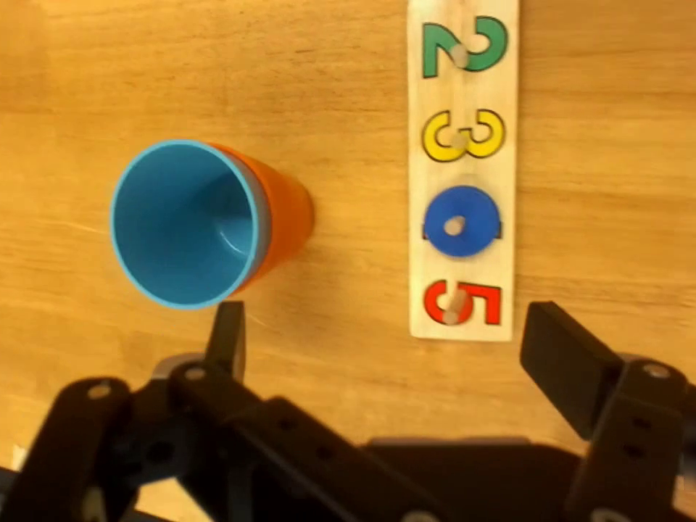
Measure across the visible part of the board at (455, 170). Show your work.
True size ≈ 5.4 cm
Edges: (409, 170), (515, 170)
Size in the image = 515 - 409 = 106 px
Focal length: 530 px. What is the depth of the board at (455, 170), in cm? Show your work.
Distance from the camera = focal length · true size / size in the image = 530 · 5.4 / 106 = 27.0 cm
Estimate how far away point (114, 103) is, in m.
0.372
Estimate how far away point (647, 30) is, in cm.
25.1
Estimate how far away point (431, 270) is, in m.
0.296
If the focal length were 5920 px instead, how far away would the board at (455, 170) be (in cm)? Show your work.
Distance from the camera = focal length · true size / size in the image = 5920 · 5.4 / 106 = 301.6 cm
